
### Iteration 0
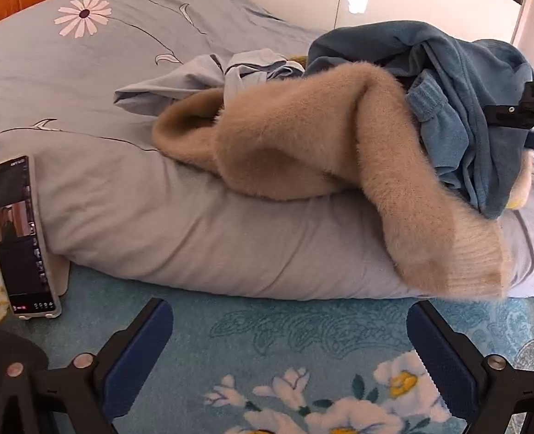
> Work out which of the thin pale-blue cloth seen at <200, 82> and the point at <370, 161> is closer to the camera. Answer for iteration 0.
the point at <370, 161>
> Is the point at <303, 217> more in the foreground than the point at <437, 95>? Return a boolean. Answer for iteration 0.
false

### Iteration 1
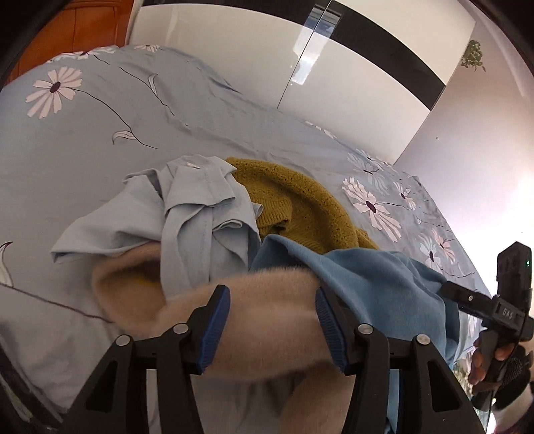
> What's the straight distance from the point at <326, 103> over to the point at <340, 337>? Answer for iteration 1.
approx. 1165 millimeters
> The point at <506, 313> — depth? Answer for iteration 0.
approx. 217 millimeters
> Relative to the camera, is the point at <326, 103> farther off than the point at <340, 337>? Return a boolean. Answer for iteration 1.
true
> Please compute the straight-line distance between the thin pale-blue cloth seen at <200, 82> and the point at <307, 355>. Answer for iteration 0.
approx. 304 millimeters
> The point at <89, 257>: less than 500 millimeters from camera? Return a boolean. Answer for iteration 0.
true
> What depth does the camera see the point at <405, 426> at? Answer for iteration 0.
approx. 160 millimeters
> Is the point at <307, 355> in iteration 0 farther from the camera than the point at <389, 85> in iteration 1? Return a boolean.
false
